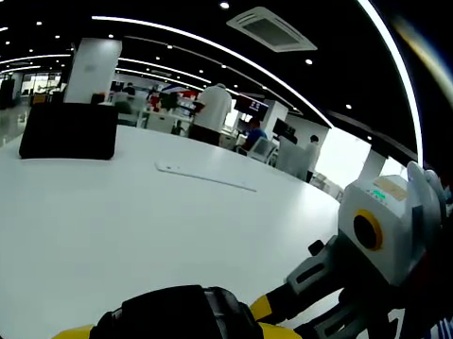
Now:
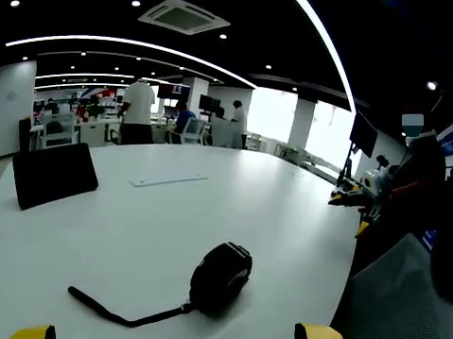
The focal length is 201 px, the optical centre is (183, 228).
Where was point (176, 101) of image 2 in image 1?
[250, 117]
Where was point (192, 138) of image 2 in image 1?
[259, 159]
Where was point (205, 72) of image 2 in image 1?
[286, 97]
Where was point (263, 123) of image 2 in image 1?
[332, 165]
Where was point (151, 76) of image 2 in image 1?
[233, 89]
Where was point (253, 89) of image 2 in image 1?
[330, 128]
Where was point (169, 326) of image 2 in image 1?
out of view
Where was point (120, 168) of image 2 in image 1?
[156, 151]
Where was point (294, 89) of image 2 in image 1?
[369, 137]
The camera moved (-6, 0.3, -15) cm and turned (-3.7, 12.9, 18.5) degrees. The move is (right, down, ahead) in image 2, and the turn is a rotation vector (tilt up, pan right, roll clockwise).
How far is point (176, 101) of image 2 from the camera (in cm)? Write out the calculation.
In image 1: (250, 117)
Lens distortion: too large to triangulate
Estimated depth: about 362.6 cm
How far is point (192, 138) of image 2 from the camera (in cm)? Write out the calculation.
In image 1: (259, 159)
Lens distortion: too large to triangulate
Estimated depth: about 311.8 cm
